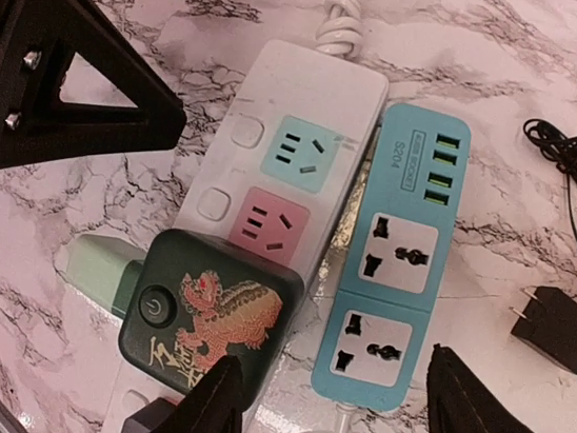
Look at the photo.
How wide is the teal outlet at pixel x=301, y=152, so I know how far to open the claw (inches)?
1.3 inches
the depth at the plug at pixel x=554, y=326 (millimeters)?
166 millimeters
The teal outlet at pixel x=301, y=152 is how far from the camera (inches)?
7.3 inches
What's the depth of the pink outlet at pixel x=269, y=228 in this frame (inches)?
7.0 inches
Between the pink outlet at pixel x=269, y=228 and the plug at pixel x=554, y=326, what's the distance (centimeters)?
16.6 centimeters
